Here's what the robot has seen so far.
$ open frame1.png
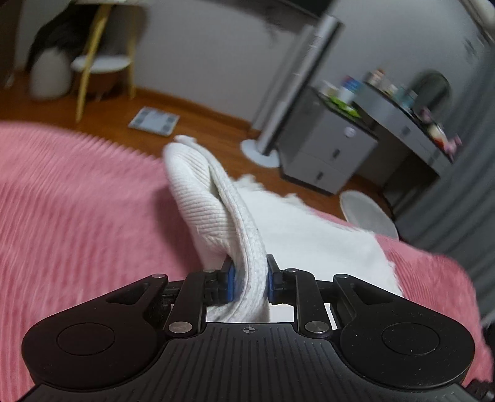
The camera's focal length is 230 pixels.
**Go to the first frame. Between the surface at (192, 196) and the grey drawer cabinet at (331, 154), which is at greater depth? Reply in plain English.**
The grey drawer cabinet at (331, 154) lies farther out.

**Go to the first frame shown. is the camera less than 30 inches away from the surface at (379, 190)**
No.

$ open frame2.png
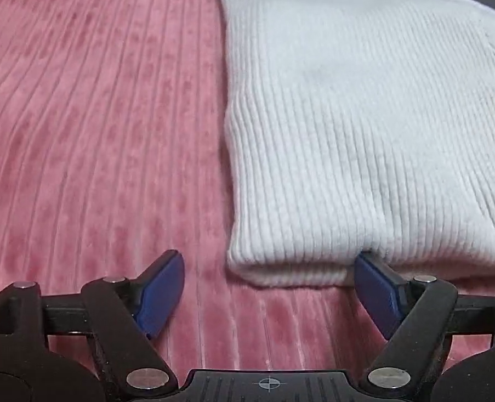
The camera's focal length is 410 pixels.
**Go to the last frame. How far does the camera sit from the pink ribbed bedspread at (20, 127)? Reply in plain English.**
Somewhere near 7.8 inches.

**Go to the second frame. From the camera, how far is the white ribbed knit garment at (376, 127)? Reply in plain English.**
Approximately 6.8 inches.

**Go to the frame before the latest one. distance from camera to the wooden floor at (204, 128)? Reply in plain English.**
It's 56.9 inches away.

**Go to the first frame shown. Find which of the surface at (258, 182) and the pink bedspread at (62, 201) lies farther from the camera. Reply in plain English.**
I'd go with the surface at (258, 182).

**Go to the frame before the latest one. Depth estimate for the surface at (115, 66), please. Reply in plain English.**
It's 40.2 inches away.

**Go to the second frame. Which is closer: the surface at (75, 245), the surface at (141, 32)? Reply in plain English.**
Closer: the surface at (75, 245)

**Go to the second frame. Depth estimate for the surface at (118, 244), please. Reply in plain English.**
Around 6.7 inches.

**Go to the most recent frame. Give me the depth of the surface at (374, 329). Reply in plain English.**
That's 6.4 inches.

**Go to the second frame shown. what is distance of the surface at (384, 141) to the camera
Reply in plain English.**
6.7 inches from the camera.

